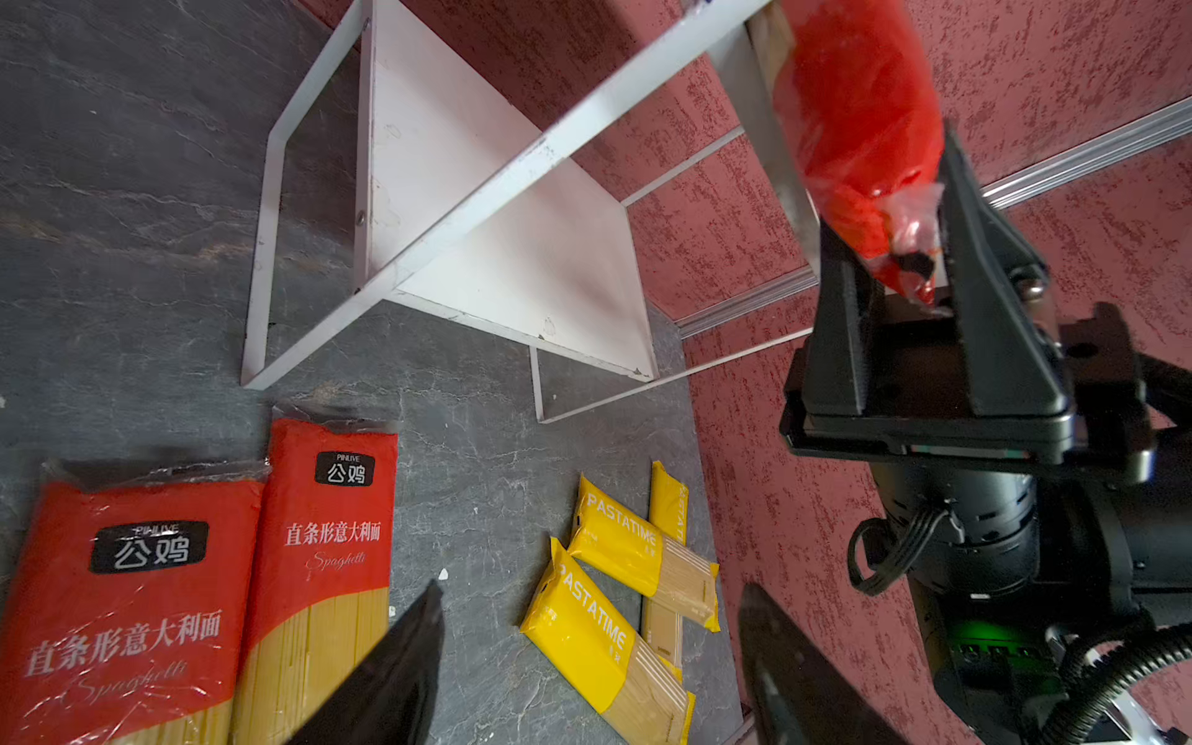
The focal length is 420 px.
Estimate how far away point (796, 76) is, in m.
0.110
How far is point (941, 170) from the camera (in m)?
0.114
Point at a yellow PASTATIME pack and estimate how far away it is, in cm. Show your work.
Location: (614, 539)
Edges: (599, 569), (631, 511)
Apparent size = √((631 − 599)² + (569 − 511)²) = 66 px
True size ≈ 7.9 cm
Depth = focal length × true size / apparent size = 420 × 7.9 / 66 = 50.3 cm
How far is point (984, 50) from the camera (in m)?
0.508
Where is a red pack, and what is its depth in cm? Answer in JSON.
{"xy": [130, 585], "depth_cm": 19.9}
